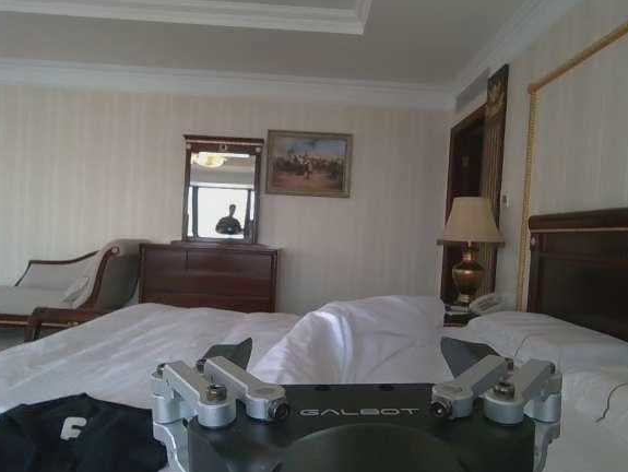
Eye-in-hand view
Operator: Checking: how far is the point at (339, 8) from my camera right now?
A: 10.0 ft
B: 14.2 ft
Robot: A: 10.0 ft
Operator: I'd like to know which is nearer the camera: the point at (20, 429) or the point at (575, 209).
A: the point at (20, 429)
B: the point at (575, 209)
Robot: A: the point at (20, 429)
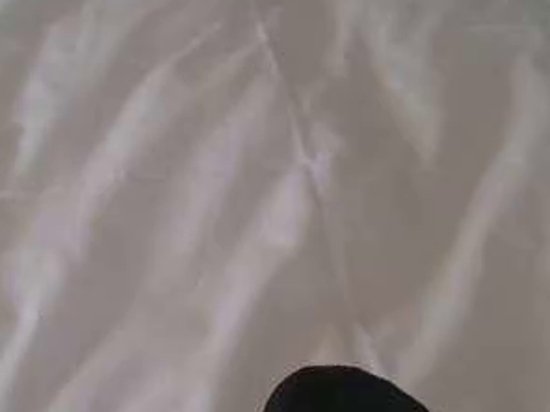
Operator: Checking: how far is the point at (370, 167) from my camera right now?
A: 1.8 ft
B: 7.2 ft
C: 3.6 ft
Robot: A: 1.8 ft
Operator: I'd like to know which is nearer the camera: the point at (519, 342) or the point at (123, 173).
A: the point at (123, 173)
B: the point at (519, 342)
Robot: B: the point at (519, 342)
